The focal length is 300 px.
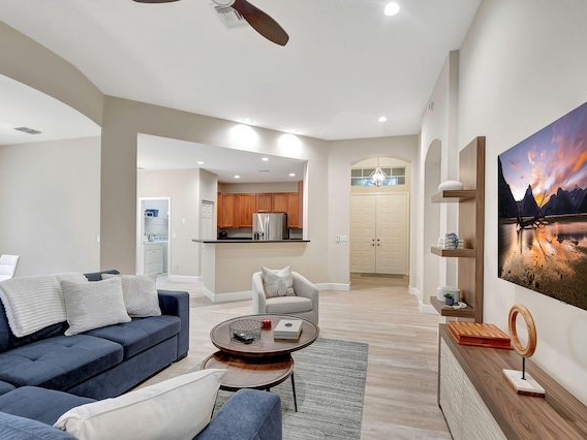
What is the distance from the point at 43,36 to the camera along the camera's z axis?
2800 millimetres

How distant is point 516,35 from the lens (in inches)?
68.7

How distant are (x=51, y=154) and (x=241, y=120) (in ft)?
9.70

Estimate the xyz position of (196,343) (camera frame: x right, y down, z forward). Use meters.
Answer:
(-1.09, 1.39, 3.37)

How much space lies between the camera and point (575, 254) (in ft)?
3.77

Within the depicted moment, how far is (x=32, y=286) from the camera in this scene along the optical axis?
229cm

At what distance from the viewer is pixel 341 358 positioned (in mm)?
2971

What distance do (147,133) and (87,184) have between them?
119cm

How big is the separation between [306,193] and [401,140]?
209 cm

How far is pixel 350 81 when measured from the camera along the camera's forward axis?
3.63 meters

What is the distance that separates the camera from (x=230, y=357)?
2.11 metres

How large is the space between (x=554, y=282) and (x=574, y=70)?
2.90 ft

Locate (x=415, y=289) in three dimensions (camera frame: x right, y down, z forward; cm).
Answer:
(229, 130, 559)

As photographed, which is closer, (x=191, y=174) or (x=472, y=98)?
(x=472, y=98)

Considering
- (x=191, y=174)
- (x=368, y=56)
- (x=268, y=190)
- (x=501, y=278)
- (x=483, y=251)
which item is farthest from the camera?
(x=268, y=190)

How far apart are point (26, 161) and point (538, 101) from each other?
6366mm

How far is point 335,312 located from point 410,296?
1881 millimetres

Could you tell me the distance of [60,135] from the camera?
14.2ft

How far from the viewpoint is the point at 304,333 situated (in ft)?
8.07

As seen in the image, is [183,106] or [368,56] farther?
[183,106]

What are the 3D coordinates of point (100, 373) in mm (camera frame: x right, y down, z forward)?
(-1318, 1050, 2056)

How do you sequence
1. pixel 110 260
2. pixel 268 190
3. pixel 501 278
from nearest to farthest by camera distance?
pixel 501 278 → pixel 110 260 → pixel 268 190

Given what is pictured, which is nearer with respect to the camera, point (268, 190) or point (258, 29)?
point (258, 29)
